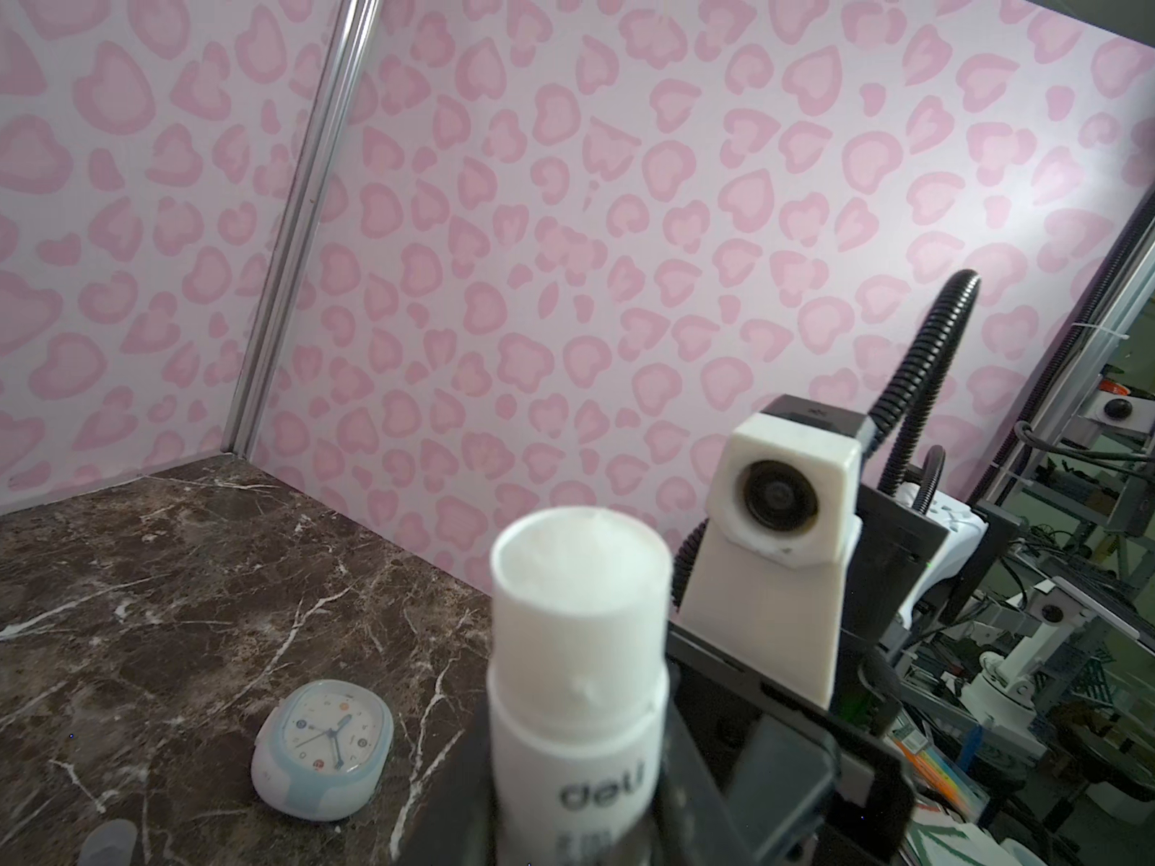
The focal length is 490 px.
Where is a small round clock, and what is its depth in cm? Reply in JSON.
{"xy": [323, 741], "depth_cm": 39.5}
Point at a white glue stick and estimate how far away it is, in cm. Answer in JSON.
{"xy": [582, 563], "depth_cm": 6.1}
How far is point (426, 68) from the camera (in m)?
0.675
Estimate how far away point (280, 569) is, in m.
0.580
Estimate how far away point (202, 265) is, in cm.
61.5
